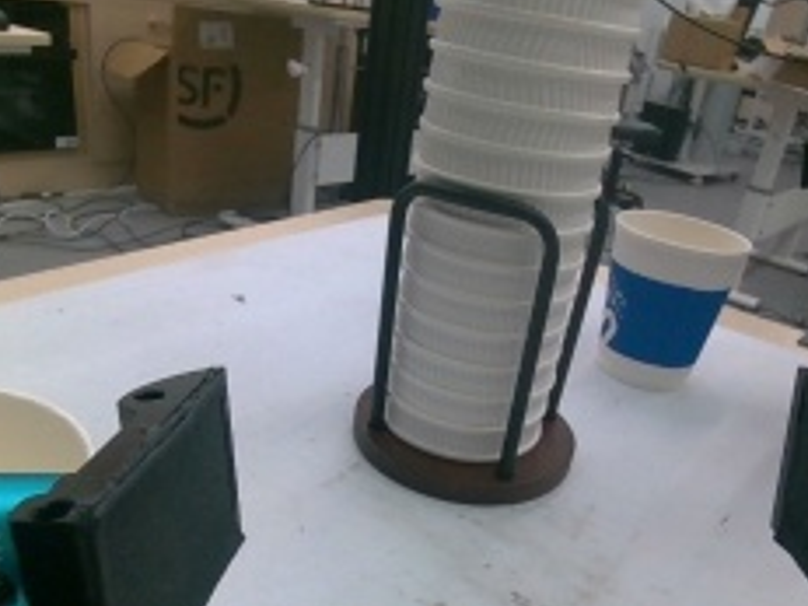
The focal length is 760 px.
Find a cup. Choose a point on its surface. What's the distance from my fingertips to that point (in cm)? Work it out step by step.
Where the fingertips would meet: pixel (505, 456), depth: about 11.4 cm
Cup: pixel (680, 257), depth: about 41.9 cm
Ahead = object depth - fingertip depth = 41.9 - 11.4 = 30.5 cm
Right of the fingertips: about 12.2 cm
Down from the fingertips: about -8.9 cm
Total distance = sqrt(ahead^2 + right^2 + down^2) = sqrt(30.5^2 + 12.2^2 + (-8.9)^2) = 34.0 cm
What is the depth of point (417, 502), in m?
0.326
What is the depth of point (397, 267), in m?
0.315
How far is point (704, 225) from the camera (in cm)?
47.1
